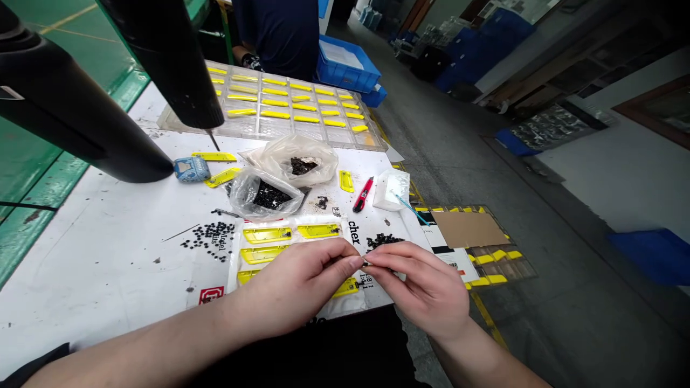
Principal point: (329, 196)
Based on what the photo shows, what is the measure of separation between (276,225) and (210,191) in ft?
0.47

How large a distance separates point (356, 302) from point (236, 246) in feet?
0.74

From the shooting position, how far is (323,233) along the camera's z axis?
1.045 ft

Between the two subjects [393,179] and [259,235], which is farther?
[393,179]

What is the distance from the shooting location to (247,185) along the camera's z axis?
0.31 meters

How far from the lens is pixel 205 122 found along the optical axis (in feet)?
0.47

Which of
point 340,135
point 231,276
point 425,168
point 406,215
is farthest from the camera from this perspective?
point 425,168

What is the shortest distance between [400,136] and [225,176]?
85.38 inches

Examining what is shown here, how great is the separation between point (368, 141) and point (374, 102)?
133.6cm

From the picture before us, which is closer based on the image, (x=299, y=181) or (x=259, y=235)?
(x=259, y=235)

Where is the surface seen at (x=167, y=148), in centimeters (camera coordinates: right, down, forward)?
(-30.9, -12.1, 32.5)

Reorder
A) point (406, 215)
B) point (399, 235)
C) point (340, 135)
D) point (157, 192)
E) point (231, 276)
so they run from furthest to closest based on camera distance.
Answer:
point (340, 135) → point (406, 215) → point (399, 235) → point (157, 192) → point (231, 276)

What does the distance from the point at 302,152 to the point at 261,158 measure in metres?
0.11

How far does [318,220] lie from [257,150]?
0.761 ft

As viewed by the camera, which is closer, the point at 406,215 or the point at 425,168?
the point at 406,215

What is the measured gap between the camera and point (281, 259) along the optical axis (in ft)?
0.56

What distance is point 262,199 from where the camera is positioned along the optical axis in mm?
319

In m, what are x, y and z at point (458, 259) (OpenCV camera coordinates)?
(0.474, 0.305, 0.616)

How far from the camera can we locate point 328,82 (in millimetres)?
1202

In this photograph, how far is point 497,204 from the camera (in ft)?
6.48

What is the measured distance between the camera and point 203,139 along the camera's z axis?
36.5 cm

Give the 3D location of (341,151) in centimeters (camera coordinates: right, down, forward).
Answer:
(3.5, -15.9, 45.9)

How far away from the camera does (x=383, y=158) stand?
49.4 cm
